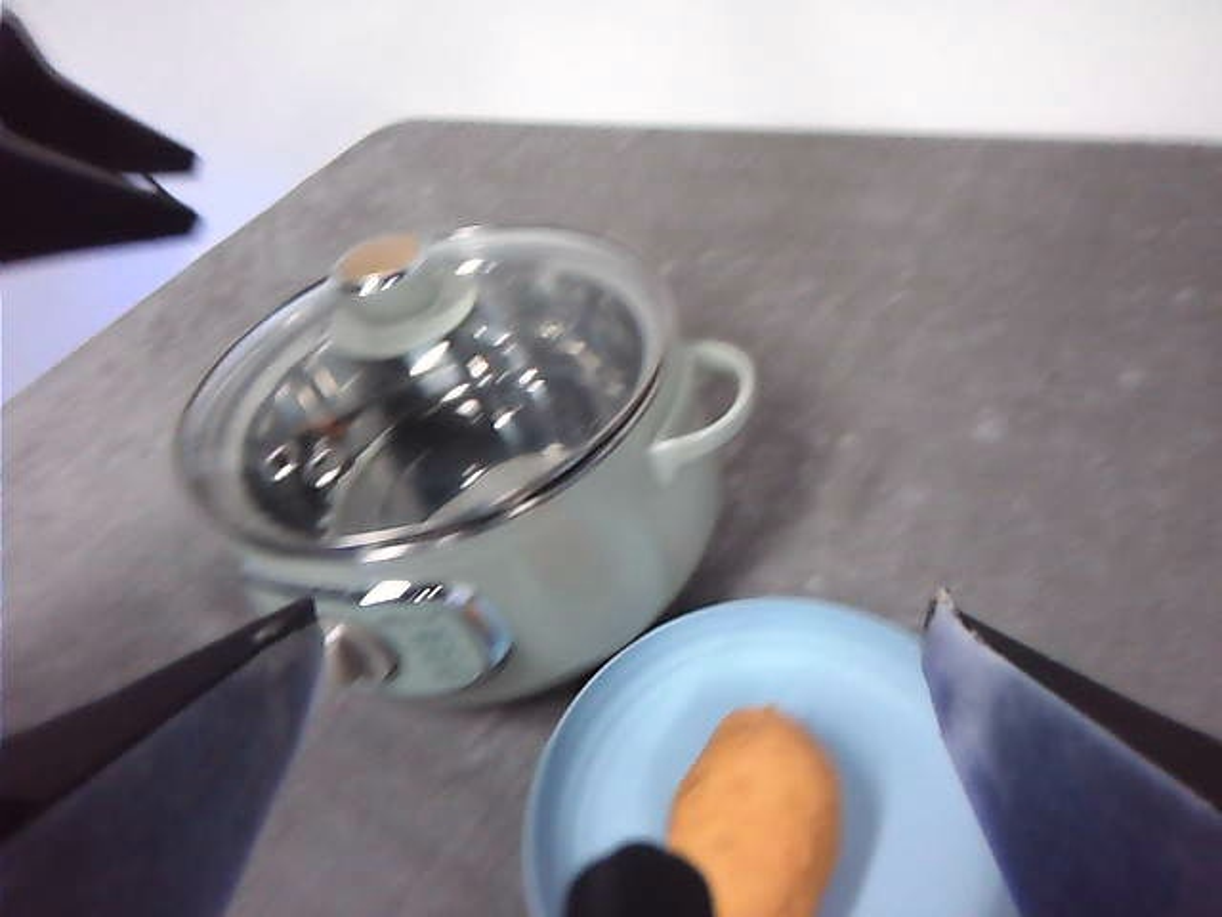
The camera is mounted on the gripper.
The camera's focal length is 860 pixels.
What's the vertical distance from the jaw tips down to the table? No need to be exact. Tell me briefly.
The tool tip's height over the table is 257 mm.

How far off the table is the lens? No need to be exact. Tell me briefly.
The lens's height over the table is 366 mm.

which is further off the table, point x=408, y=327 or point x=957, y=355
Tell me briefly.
Of point x=408, y=327 and point x=957, y=355, point x=408, y=327 is higher.

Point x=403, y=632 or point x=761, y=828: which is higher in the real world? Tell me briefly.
Of point x=403, y=632 and point x=761, y=828, point x=403, y=632 is higher.

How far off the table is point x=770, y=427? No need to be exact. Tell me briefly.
Measured up from the table, point x=770, y=427 is at 0 mm.

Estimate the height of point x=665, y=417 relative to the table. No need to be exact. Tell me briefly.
Relative to the table, the height of point x=665, y=417 is 123 mm.

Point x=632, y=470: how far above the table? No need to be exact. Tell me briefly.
Point x=632, y=470 is 115 mm above the table.

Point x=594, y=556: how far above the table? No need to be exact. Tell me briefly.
Relative to the table, the height of point x=594, y=556 is 90 mm.

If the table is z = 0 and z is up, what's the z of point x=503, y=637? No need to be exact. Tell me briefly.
Point x=503, y=637 is 75 mm above the table.

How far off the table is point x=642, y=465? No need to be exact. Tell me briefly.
Point x=642, y=465 is 113 mm above the table.

